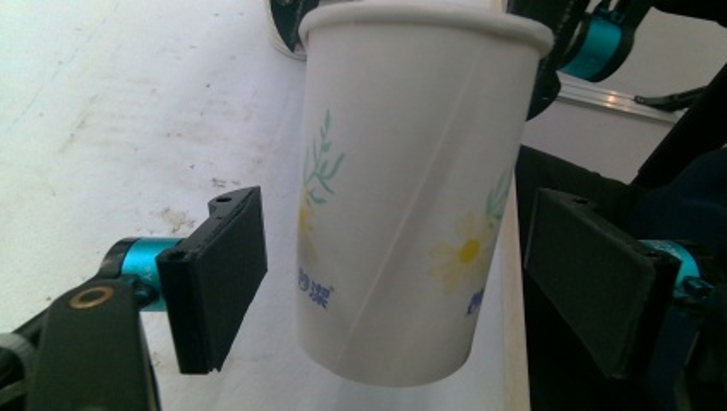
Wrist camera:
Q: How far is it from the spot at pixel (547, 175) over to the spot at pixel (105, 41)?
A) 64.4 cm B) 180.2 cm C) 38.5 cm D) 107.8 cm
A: C
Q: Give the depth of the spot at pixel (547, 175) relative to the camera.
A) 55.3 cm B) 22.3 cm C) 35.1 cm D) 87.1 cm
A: C
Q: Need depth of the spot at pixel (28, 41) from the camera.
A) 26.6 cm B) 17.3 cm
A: A
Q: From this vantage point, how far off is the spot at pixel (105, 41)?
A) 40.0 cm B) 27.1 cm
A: B
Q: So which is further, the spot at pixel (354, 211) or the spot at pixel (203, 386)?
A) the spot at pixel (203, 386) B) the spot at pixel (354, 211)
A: A
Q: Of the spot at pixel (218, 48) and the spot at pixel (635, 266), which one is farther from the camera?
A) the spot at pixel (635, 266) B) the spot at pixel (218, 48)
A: B
